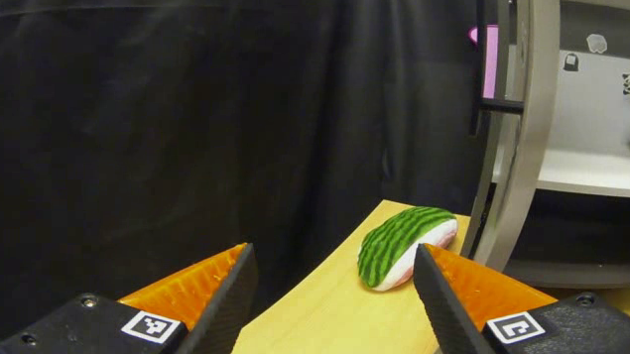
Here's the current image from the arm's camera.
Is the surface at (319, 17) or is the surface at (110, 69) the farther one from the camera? The surface at (319, 17).
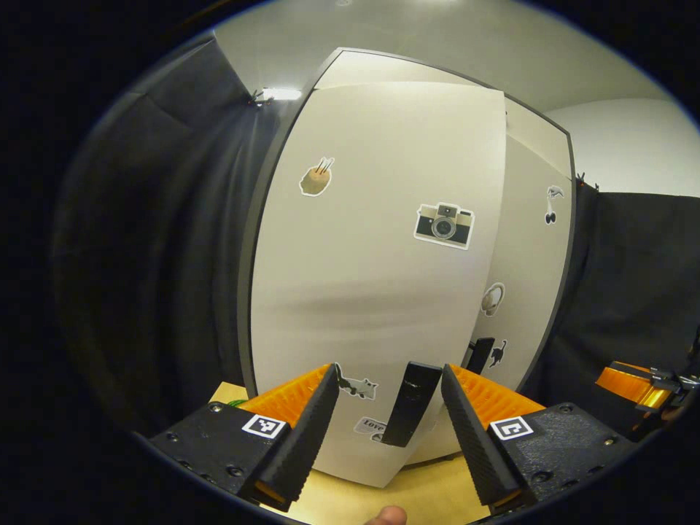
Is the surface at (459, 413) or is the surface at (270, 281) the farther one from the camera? The surface at (270, 281).
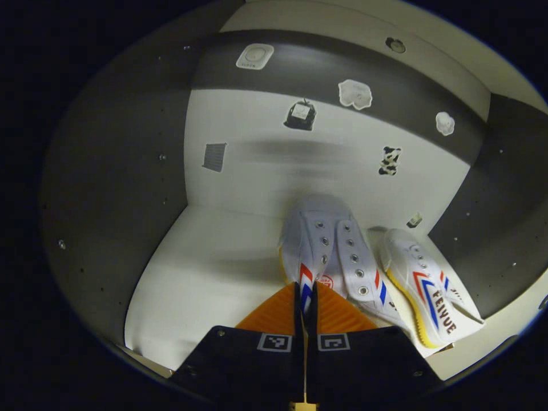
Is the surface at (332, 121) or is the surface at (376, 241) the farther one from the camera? The surface at (376, 241).
